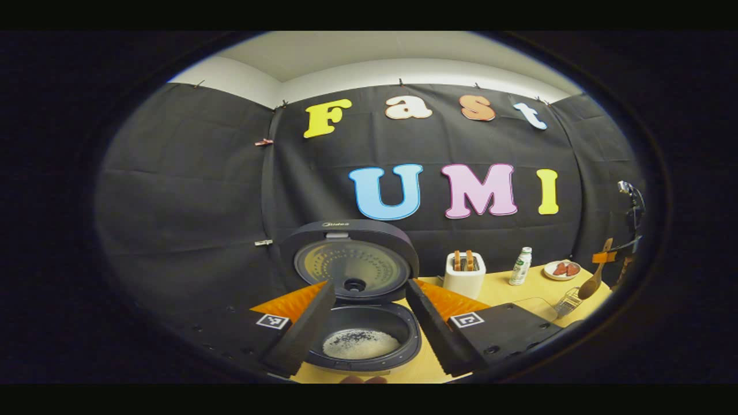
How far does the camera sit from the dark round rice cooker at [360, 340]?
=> 31.8 cm.
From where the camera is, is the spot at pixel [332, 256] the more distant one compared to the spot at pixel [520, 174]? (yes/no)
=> No.
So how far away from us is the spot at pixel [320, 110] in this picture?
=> 86.0 cm.
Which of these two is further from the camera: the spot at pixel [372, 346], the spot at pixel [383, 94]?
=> The spot at pixel [383, 94].
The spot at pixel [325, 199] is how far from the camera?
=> 87.0 cm.
